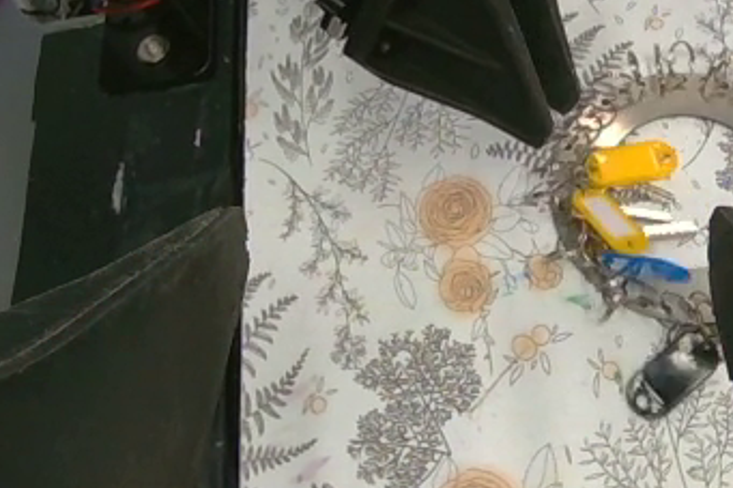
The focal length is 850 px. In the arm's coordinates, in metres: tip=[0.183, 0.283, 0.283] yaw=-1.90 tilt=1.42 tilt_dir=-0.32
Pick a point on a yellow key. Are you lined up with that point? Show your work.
Yellow key: pixel (650, 160)
Where the gripper would land if it went straight down: (539, 472)
Error right in the image ≈ 0.062 m
Error up in the image ≈ 0.145 m
Image right, in the arm's axes = (cos(yaw), sin(yaw)) = (cos(-1.90), sin(-1.90)) = (-0.323, -0.946)
Image up, in the arm's axes = (-sin(yaw), cos(yaw)) = (0.946, -0.323)
Move = error right · image right + error up · image up = 0.062 · (-0.323, -0.946) + 0.145 · (0.946, -0.323) = (0.117, -0.105) m
Goal = tip + move = (0.183, 0.283) + (0.117, -0.105) = (0.300, 0.178) m
Length of the move = √(0.117² + (-0.105)²) = 0.157 m
Lined up (within 0.02 m)? 0.157 ≥ 0.02, so no
